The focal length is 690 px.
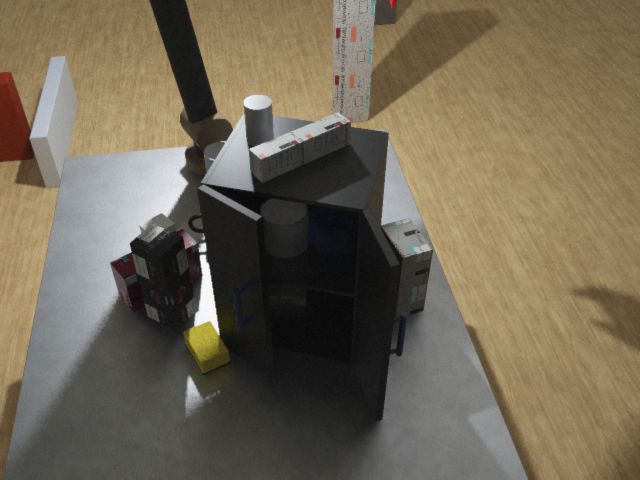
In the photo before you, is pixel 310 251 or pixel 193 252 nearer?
pixel 310 251

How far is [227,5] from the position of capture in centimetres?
386.4

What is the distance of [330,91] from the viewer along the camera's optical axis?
3182mm

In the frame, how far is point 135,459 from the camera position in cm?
115.1

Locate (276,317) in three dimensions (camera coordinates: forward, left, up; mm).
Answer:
(1371, 87, -155)

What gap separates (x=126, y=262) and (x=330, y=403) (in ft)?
1.61

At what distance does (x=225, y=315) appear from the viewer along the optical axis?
1.25m

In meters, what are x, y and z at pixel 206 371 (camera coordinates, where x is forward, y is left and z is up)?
(1.271, 0.211, -0.244)

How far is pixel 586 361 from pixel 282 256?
1.24 metres

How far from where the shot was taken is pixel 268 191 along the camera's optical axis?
1062mm

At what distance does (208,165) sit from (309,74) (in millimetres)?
1808

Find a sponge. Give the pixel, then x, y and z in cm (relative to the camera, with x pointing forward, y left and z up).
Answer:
(207,347), at (127.5, 20.9, -20.0)

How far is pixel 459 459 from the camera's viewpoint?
1.15m

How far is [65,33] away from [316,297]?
283.8 centimetres

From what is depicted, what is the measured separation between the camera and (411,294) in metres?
1.34

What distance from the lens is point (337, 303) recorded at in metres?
1.40

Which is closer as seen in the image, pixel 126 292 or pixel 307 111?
pixel 126 292

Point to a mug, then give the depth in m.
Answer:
[285, 235], 1.188 m

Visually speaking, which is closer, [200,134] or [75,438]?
[75,438]
